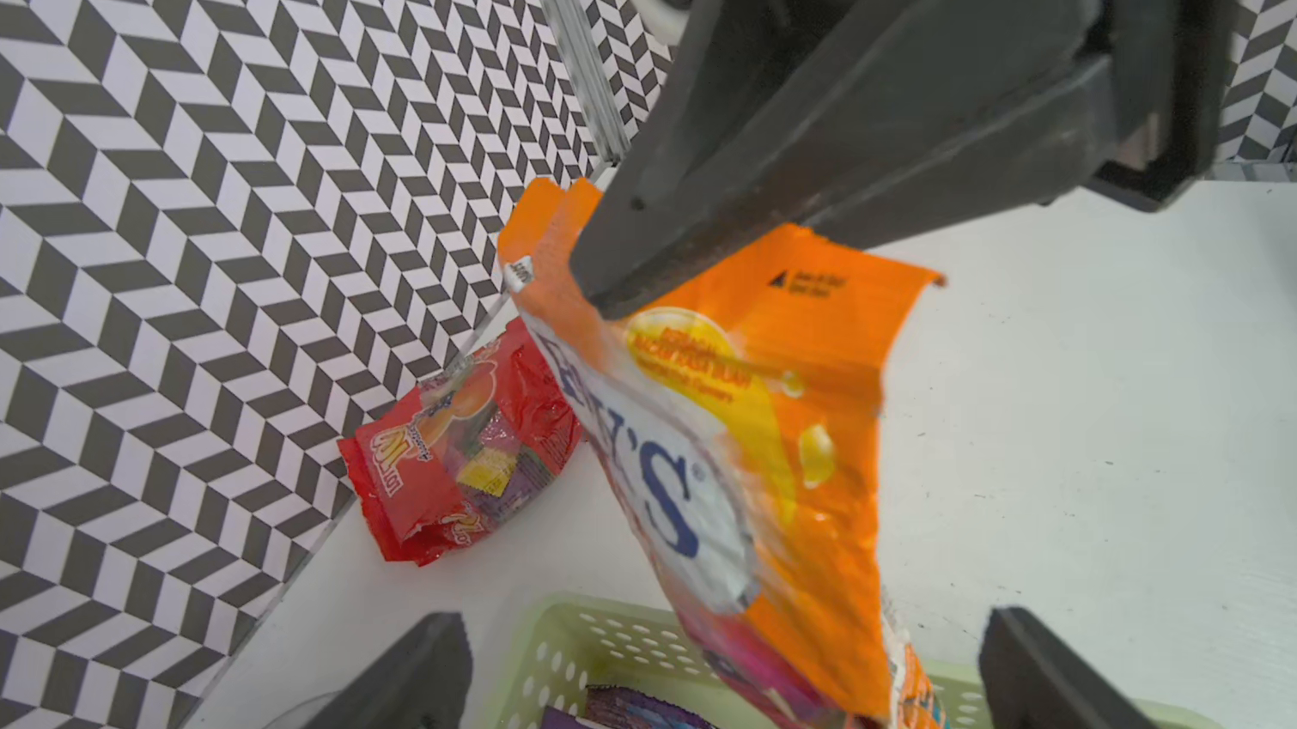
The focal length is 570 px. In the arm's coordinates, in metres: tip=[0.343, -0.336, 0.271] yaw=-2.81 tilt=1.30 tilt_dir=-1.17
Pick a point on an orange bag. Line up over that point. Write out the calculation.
Orange bag: pixel (759, 458)
Where the gripper would land: below the picture
Error right in the picture ≈ 0.017 m
Error up in the picture ≈ 0.007 m
Picture right, in the arm's axes = (cos(yaw), sin(yaw)) = (cos(-2.81), sin(-2.81)) = (-0.946, -0.326)
Picture up, in the arm's axes = (-sin(yaw), cos(yaw)) = (0.326, -0.946)
Move = error right × picture right + error up × picture up = 0.017 × (-0.946, -0.326) + 0.007 × (0.326, -0.946) = (-0.014, -0.012) m
Goal = tip + move = (0.343, -0.336) + (-0.014, -0.012) = (0.329, -0.348) m
Length of the move = √((-0.014)² + (-0.012)²) = 0.018 m
Lined up before the move (within 0.02 m)? 0.018 < 0.02, so yes
